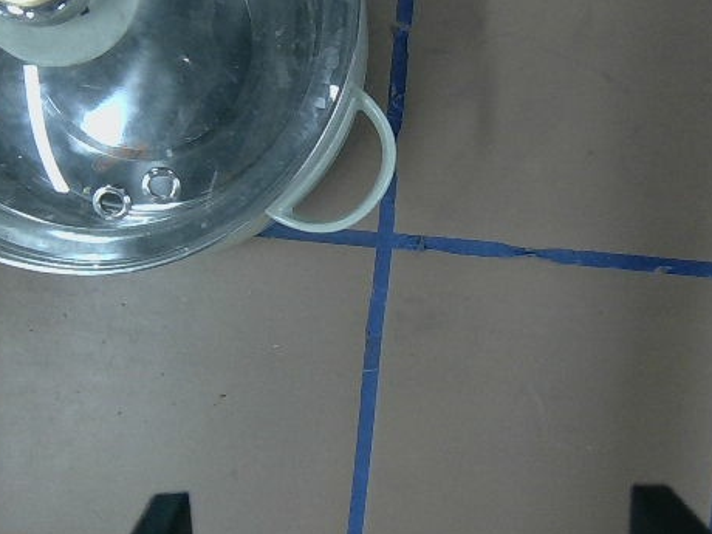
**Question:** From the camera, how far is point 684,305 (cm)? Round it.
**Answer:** 46 centimetres

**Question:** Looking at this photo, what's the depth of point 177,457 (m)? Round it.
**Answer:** 0.47 metres

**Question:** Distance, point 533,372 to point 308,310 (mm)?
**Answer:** 149 millimetres

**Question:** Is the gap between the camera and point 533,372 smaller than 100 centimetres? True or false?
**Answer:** true

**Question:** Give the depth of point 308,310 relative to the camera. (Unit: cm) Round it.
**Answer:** 46 centimetres

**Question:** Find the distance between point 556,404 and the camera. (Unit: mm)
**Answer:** 463 millimetres

